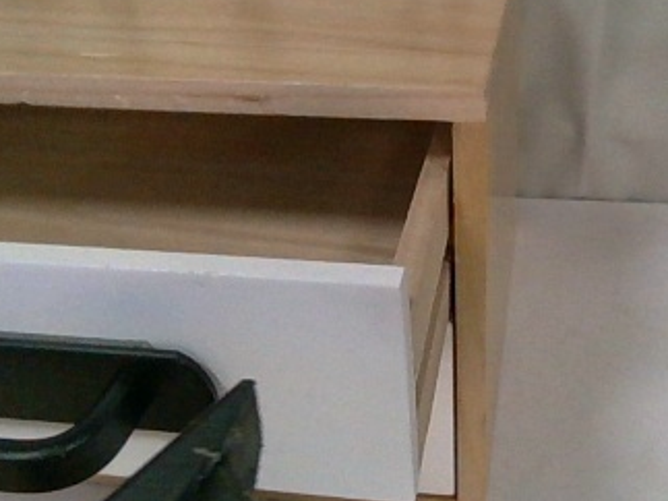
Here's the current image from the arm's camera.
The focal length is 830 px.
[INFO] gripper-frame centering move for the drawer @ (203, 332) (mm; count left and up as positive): [+71, -61]
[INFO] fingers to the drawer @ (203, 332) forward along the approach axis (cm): 9.1
